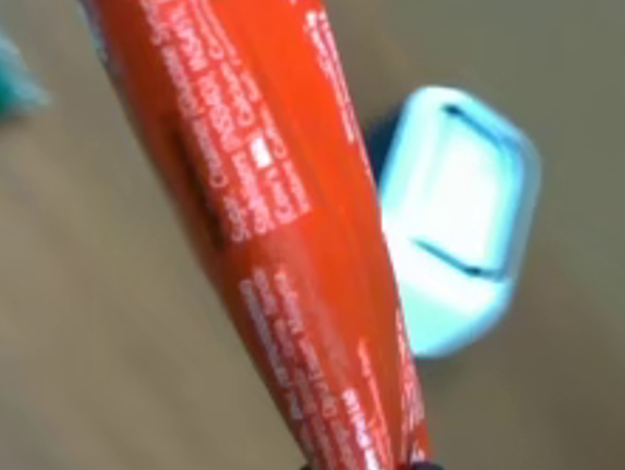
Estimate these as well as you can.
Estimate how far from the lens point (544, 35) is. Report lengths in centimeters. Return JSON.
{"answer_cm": 59.1}
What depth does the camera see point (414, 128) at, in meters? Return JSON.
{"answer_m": 0.478}
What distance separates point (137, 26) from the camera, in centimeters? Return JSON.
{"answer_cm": 6.9}
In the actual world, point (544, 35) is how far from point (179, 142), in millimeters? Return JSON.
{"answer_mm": 558}
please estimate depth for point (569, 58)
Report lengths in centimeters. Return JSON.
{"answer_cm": 59.0}
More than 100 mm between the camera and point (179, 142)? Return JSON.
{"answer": false}
